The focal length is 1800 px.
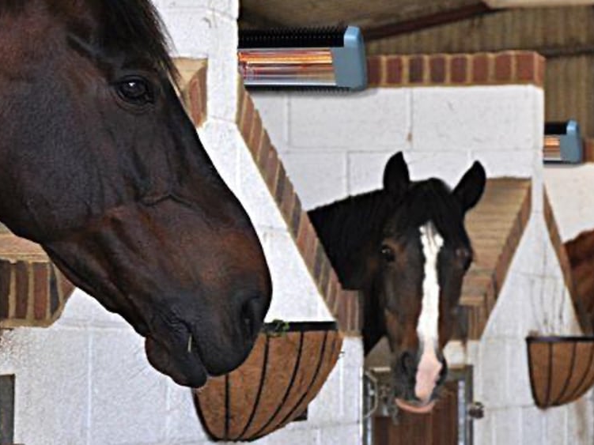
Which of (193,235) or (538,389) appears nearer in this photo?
(193,235)

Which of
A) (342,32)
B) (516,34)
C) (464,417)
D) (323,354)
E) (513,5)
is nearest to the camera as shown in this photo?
(323,354)

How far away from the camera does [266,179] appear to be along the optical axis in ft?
10.6

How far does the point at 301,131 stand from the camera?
4.99 metres

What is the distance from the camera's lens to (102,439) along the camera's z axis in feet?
8.43

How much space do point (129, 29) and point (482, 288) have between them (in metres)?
3.51

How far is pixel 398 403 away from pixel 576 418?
6.58ft

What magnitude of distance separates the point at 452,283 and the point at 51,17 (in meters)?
2.83

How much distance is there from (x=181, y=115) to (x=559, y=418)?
171 inches

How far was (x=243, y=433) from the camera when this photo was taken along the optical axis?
303cm

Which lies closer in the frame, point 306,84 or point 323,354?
point 323,354

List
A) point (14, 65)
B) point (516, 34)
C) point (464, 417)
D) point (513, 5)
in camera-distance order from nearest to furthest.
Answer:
point (14, 65) < point (464, 417) < point (513, 5) < point (516, 34)

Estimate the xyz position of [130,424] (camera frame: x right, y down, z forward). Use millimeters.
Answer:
(-247, 302, 2689)

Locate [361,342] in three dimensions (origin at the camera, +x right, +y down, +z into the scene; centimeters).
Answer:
(14, 26, 390)

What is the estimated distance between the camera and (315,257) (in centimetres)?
352

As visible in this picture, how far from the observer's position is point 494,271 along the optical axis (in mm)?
5106

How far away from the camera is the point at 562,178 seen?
7251mm

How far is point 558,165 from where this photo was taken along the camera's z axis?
23.4ft

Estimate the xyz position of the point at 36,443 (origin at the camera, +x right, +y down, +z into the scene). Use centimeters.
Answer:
(-34, 29, 236)

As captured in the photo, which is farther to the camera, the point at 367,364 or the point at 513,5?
the point at 513,5

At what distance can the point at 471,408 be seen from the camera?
4.91m

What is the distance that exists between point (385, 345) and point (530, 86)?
3.51 feet

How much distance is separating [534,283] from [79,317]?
320cm
